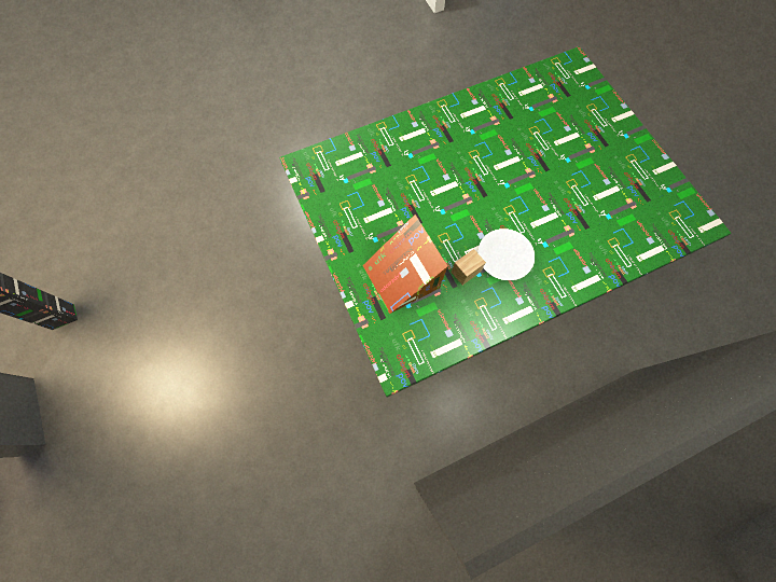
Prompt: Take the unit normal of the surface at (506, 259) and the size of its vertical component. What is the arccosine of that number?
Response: 0°.

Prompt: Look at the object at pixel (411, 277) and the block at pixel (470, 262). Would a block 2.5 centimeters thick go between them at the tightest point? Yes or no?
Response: Yes.

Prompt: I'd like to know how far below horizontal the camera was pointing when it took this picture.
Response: 71°.

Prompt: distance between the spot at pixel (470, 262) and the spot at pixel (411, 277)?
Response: 14.7 centimeters.

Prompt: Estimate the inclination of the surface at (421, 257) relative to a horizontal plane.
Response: 45°.

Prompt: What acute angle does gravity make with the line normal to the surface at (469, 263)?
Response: 0°.

